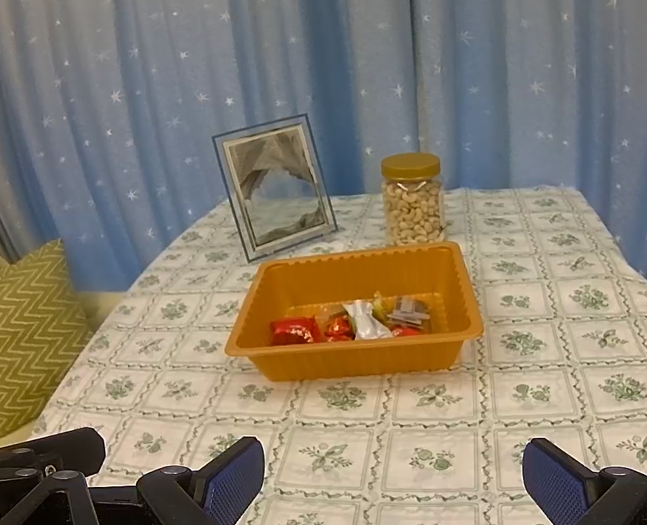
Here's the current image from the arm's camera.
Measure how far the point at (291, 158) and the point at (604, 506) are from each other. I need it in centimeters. Straight line: 79.8cm.
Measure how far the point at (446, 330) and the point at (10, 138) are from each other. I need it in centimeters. Straight line: 136.9cm.
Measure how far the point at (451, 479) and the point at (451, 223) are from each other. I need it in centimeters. Straight line: 53.9cm.
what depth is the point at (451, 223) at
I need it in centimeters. Depth: 84.1cm.
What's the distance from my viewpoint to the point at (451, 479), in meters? Estimated at 0.381m.
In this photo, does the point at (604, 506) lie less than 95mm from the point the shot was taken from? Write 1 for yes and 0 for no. 1
